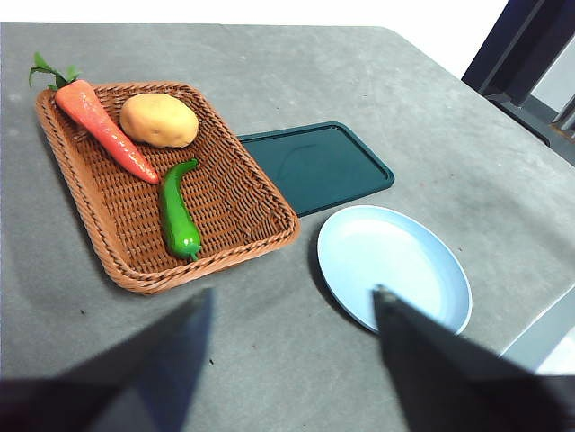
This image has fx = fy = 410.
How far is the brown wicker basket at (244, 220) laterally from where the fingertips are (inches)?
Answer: 2.3 in to the left
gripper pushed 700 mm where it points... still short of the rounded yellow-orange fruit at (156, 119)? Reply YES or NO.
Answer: NO
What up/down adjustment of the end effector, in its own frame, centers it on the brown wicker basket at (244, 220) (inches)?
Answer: 3.9 in down
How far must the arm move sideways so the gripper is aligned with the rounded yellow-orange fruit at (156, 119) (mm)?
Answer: 162 mm to the left
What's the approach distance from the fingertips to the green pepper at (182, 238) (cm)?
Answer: roughly 25.2 cm
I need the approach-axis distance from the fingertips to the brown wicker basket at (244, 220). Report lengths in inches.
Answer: roughly 12.9 in
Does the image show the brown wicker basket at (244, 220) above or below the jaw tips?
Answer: above
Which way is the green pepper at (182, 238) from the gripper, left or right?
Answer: left
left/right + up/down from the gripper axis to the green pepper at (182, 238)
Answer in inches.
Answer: 4.3 in to the left; 3.5 in down
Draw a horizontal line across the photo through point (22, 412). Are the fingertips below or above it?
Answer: above
